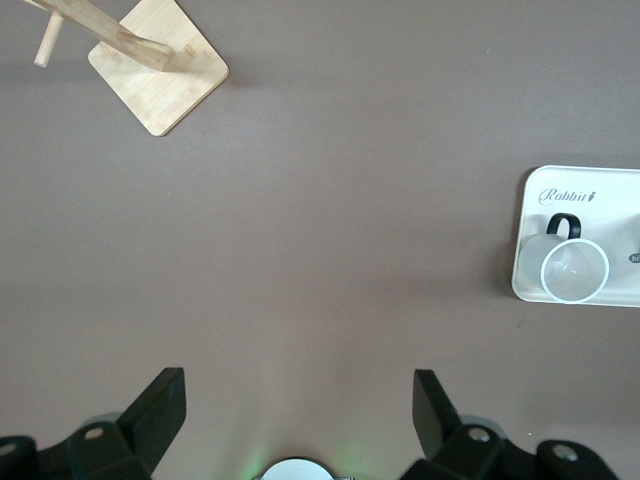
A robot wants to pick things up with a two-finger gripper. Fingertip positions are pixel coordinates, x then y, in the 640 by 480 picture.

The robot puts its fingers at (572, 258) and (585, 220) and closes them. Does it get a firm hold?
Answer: Yes

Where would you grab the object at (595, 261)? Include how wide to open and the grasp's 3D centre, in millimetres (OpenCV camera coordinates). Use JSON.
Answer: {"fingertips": [[566, 257], [589, 221]], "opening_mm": 61, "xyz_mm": [376, -7, 568]}

